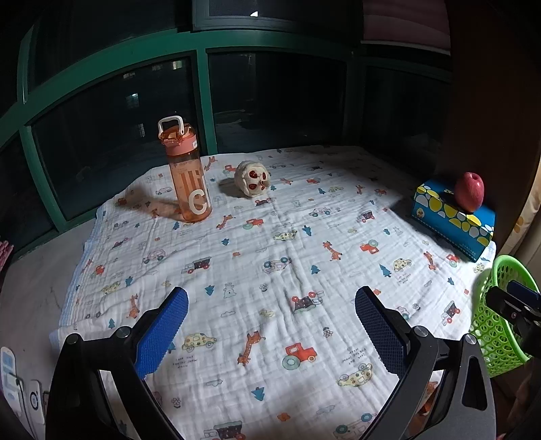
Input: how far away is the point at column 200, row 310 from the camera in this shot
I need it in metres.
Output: 0.284
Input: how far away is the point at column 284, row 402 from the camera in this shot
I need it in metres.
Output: 0.181
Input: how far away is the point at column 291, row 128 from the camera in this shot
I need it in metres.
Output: 0.708
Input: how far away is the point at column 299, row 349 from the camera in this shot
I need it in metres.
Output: 0.236
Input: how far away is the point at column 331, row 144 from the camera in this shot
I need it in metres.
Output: 0.822
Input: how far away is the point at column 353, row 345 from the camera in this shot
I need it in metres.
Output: 0.231
